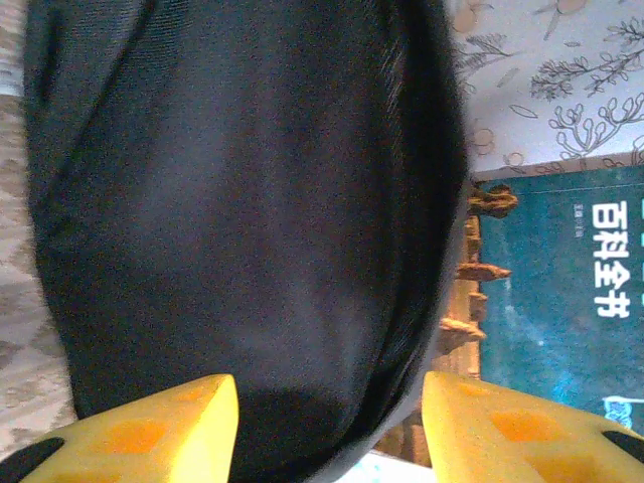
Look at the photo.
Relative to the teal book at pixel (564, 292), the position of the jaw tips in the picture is lower.
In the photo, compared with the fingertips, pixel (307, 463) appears lower.
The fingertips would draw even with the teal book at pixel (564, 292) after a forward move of 8 cm.
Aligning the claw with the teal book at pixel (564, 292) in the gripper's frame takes 11 cm to the right and 3 cm down.
